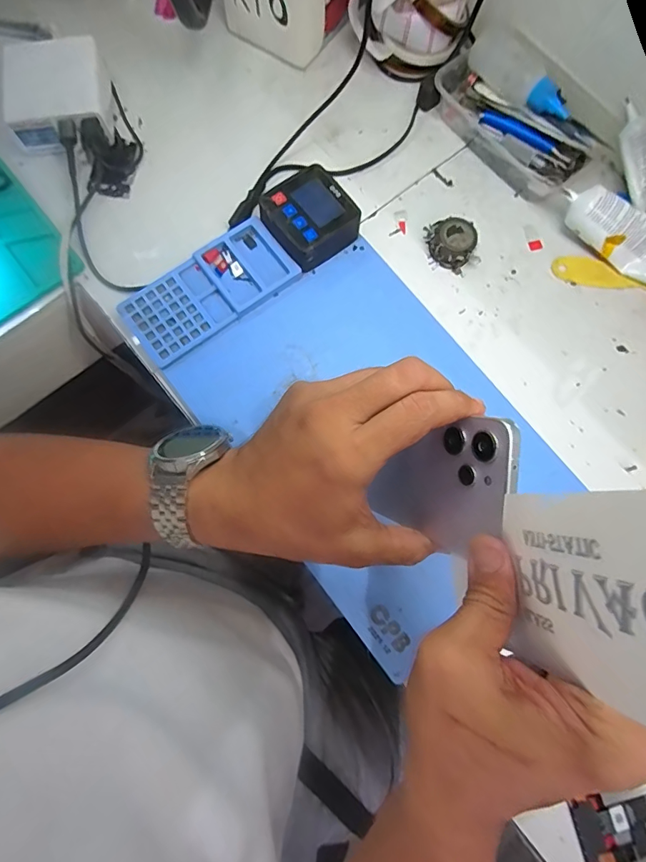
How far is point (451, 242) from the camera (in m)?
0.404
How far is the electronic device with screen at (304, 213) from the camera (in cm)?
40.3
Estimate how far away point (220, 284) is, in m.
0.389
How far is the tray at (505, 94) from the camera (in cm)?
43.1
